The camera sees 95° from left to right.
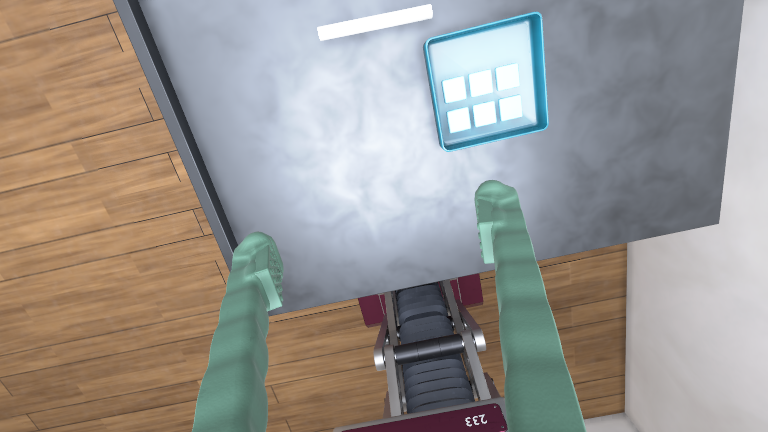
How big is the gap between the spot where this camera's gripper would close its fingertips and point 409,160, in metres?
0.41

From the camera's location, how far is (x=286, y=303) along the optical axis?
2.164 ft

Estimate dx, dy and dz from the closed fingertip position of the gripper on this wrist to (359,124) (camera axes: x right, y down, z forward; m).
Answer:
(-0.034, -0.149, 0.376)

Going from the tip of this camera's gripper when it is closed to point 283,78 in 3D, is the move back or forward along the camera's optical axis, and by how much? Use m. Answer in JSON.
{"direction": "forward", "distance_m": 0.351}

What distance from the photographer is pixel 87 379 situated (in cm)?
187.3

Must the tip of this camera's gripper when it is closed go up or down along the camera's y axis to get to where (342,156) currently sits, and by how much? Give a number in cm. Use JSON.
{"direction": "up", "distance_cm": 10.2}

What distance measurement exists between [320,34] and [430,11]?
0.508ft

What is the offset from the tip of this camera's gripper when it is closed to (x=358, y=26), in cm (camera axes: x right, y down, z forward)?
(-3.1, -26.9, 31.4)

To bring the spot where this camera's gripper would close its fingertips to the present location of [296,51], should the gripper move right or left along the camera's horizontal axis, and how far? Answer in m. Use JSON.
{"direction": "left", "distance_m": 0.124}

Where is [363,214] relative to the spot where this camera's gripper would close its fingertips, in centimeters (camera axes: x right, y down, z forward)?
(-3.1, -0.9, 42.8)

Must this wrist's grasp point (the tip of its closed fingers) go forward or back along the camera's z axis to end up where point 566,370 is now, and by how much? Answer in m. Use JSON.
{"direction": "back", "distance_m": 0.106}

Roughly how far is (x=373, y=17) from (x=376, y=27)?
0.51 inches

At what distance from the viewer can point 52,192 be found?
151.9 cm

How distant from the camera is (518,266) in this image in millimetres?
102

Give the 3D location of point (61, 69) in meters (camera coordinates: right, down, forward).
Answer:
(-1.242, -0.564, 1.353)

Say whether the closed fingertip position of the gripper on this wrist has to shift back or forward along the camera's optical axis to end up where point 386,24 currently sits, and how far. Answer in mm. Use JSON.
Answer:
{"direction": "forward", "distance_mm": 315}

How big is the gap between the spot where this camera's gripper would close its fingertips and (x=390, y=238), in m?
0.45

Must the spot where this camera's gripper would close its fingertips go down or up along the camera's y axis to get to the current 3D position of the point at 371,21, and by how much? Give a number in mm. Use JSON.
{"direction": "up", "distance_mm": 275}

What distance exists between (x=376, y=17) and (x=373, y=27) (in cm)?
1.3

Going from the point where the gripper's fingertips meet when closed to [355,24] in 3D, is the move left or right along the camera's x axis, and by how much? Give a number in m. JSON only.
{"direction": "left", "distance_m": 0.036}
